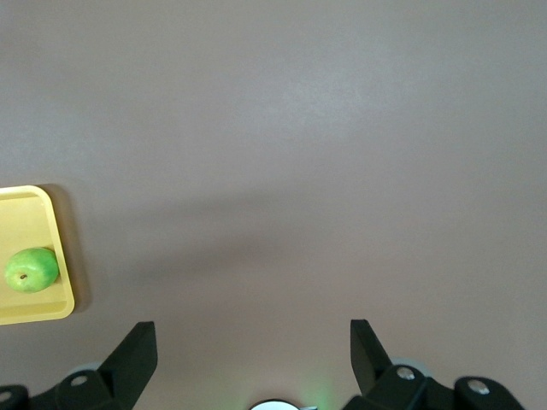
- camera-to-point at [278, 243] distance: 64 cm
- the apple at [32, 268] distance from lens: 58 cm
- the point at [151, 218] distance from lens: 63 cm
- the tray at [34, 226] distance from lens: 62 cm
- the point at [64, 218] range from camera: 63 cm
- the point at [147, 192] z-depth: 62 cm
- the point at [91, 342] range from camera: 69 cm
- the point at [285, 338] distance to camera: 68 cm
